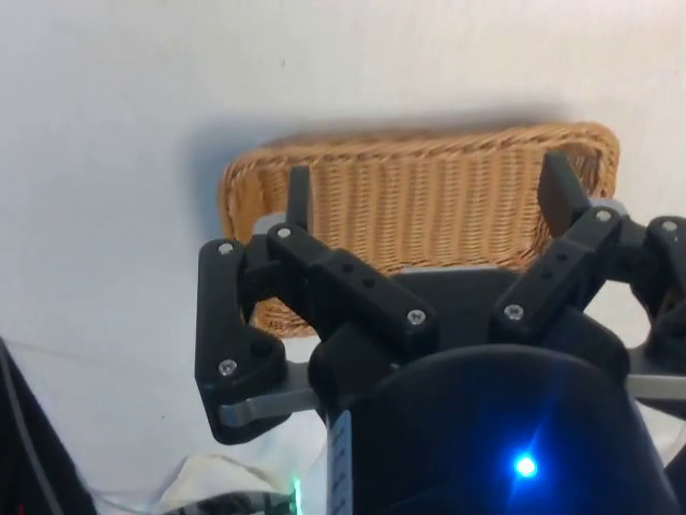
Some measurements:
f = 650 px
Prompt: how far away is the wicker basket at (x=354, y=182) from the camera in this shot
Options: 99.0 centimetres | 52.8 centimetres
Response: 52.8 centimetres

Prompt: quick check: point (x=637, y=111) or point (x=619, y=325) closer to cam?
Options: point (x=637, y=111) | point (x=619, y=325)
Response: point (x=637, y=111)

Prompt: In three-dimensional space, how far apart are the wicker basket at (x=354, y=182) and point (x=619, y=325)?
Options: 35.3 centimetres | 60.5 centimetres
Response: 35.3 centimetres

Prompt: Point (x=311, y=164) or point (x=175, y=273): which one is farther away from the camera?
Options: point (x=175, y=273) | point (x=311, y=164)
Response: point (x=175, y=273)

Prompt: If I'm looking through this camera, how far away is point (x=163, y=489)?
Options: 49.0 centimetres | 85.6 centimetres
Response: 85.6 centimetres

